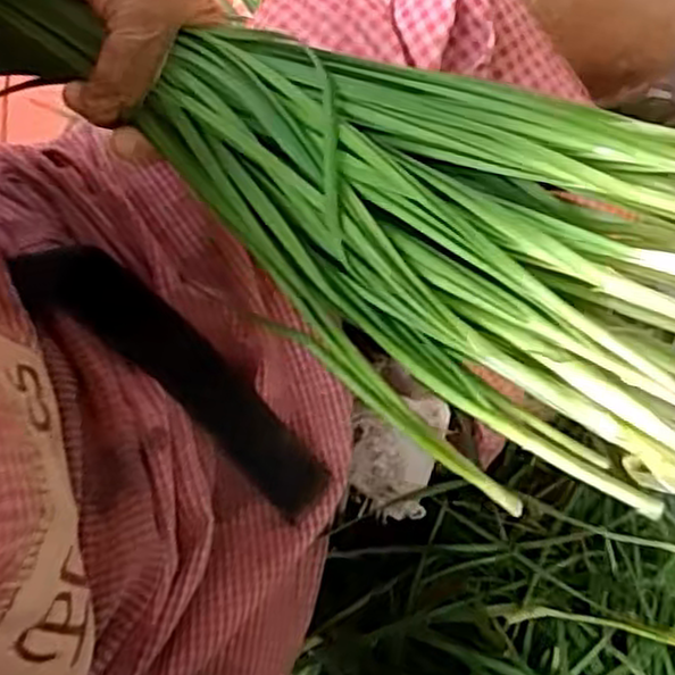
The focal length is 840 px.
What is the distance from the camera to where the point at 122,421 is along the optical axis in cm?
40.4

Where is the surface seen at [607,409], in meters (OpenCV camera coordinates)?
(0.106, 0.028, 0.324)

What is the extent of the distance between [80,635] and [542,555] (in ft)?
1.39

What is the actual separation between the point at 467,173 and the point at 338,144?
54 mm

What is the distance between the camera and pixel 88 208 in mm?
445

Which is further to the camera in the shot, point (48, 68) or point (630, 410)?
point (48, 68)

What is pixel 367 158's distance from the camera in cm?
32.7

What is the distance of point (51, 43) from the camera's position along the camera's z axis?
0.35 meters

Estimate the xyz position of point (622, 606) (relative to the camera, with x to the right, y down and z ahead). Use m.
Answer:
(0.212, 0.197, 0.634)

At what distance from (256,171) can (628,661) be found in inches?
18.45

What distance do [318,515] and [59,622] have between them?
0.19 metres

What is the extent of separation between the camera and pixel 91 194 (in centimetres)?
44.6

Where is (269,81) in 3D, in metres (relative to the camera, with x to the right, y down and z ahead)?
(-0.028, -0.105, 0.335)

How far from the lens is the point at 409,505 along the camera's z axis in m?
0.55

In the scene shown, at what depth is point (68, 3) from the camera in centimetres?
34.3

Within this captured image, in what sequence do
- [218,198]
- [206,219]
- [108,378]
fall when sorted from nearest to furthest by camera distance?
[218,198]
[108,378]
[206,219]

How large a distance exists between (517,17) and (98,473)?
32.1 centimetres

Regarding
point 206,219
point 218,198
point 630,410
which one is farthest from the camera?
point 206,219

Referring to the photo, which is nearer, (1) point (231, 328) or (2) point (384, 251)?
(2) point (384, 251)

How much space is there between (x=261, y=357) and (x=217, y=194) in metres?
0.12

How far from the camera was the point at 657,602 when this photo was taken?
639mm

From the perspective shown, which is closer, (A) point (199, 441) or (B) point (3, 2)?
(B) point (3, 2)

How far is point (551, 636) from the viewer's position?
631mm
